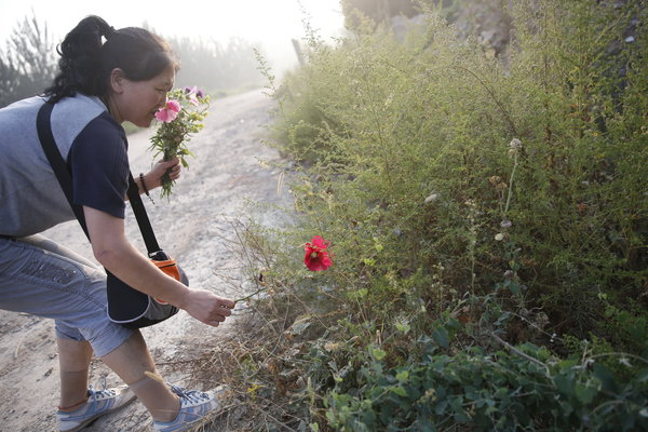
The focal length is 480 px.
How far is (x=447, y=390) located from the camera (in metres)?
1.19

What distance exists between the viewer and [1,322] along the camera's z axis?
3303 mm

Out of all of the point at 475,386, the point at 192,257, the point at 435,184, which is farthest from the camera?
the point at 192,257

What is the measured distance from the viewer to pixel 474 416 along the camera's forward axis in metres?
1.10

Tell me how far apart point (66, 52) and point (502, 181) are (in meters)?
1.62

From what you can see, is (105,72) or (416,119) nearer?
(105,72)

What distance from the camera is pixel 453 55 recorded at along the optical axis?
2.03 meters

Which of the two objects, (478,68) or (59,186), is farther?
(478,68)

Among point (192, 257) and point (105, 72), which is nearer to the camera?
point (105, 72)

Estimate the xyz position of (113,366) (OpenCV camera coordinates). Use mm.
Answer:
(-749, 537, 1705)

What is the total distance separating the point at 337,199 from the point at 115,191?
994 millimetres

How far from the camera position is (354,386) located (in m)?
1.58

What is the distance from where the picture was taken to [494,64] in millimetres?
2150

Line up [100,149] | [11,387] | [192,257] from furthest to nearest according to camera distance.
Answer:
[192,257]
[11,387]
[100,149]

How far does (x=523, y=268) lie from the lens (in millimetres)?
1710

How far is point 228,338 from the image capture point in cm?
216

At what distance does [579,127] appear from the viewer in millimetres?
1590

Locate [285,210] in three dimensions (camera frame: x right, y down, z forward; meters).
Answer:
(-0.17, -0.03, 2.16)

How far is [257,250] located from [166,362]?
65cm

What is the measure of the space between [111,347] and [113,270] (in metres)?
0.40

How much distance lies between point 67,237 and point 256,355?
3.67m

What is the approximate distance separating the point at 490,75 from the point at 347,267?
103cm

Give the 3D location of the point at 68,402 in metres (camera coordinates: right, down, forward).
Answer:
(-1.09, 0.80, 2.04)
